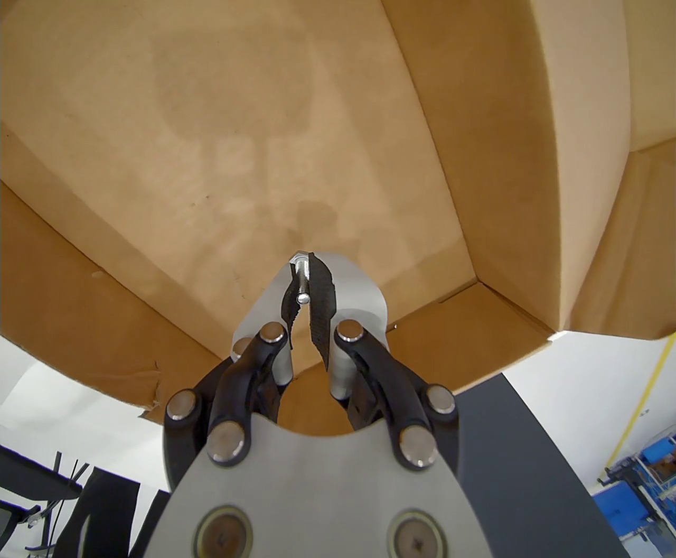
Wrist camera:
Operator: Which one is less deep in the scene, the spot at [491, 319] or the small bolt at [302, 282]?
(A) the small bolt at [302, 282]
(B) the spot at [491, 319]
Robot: A
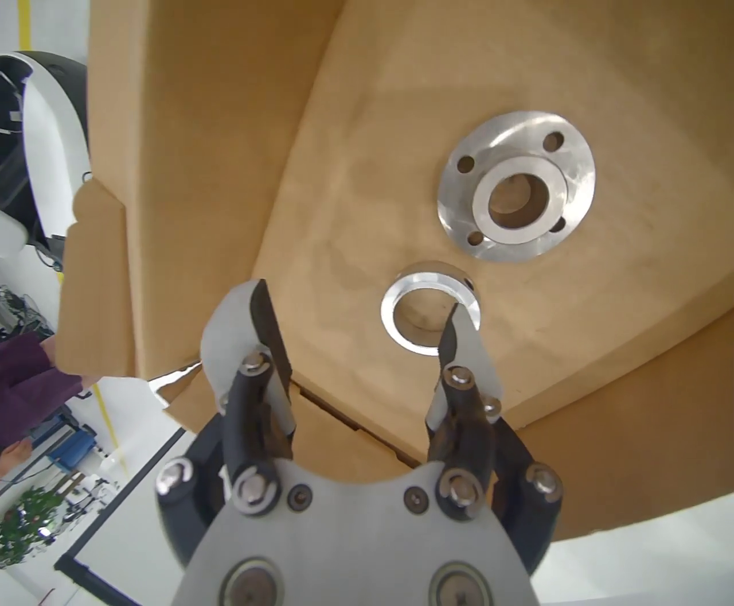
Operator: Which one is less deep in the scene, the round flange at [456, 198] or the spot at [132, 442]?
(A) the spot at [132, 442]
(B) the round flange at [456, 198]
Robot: B
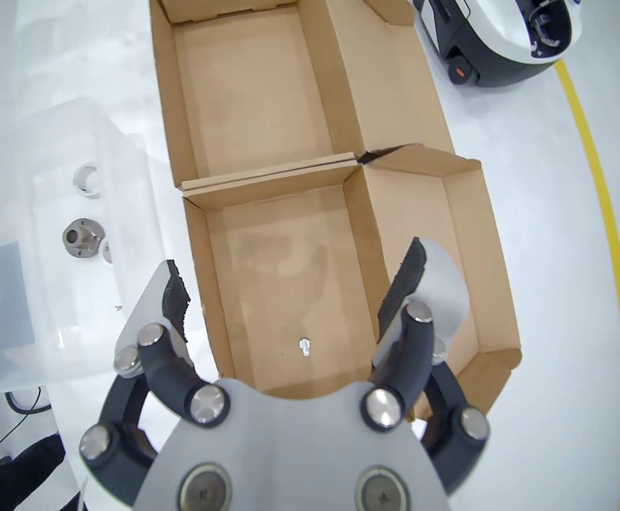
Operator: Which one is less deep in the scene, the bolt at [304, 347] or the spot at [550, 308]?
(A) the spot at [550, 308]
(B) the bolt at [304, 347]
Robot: B
